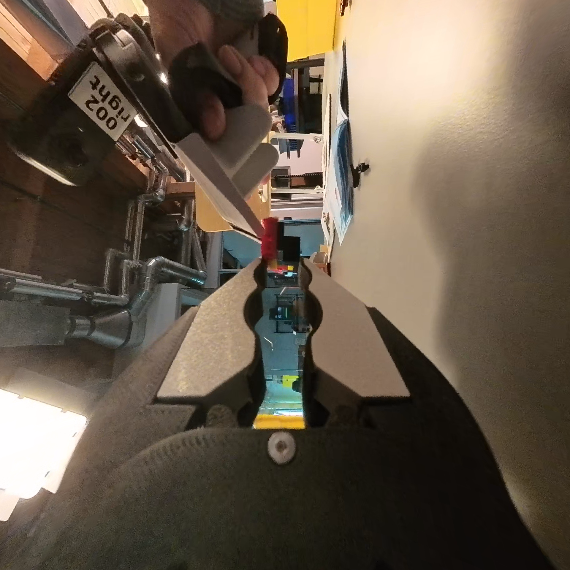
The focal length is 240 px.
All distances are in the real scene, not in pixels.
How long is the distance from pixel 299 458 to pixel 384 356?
0.041 m

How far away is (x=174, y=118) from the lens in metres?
0.135

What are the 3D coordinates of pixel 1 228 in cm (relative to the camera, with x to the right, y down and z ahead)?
(-233.3, -46.8, 196.9)

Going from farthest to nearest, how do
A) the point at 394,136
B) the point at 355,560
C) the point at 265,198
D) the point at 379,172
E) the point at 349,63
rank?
the point at 265,198
the point at 349,63
the point at 379,172
the point at 394,136
the point at 355,560

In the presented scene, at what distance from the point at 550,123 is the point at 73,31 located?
320.2 centimetres

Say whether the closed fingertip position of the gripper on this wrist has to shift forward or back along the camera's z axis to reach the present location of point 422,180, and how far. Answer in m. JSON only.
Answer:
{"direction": "back", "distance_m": 0.039}

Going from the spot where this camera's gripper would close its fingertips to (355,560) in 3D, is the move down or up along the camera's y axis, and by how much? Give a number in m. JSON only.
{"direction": "down", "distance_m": 0.058}

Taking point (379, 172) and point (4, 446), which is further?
point (4, 446)

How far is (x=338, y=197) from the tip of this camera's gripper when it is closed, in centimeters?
24.6

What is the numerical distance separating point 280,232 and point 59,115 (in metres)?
0.169

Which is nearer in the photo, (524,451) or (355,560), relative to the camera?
(355,560)

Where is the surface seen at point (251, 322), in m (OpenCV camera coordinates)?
(-0.013, 0.015, 0.094)

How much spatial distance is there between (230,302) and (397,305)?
0.100 m

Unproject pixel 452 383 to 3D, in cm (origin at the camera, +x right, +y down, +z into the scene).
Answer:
(6.3, 3.7, 9.0)

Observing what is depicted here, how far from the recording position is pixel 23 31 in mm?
2041

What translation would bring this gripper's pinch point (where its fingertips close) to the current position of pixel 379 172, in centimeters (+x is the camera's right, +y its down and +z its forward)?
(7.0, -6.9, 2.6)

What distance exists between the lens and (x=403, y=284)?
0.440 feet

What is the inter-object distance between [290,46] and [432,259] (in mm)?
558

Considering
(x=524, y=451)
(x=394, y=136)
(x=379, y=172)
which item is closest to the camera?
(x=524, y=451)

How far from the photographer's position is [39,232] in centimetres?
218.9

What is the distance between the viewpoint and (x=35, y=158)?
0.157m

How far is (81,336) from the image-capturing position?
7.280ft

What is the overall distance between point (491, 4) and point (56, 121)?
0.749 feet

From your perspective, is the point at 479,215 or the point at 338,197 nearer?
the point at 479,215

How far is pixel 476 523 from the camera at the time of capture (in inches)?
1.61

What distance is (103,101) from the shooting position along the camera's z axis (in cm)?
17.1

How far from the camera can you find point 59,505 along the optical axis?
0.148 feet
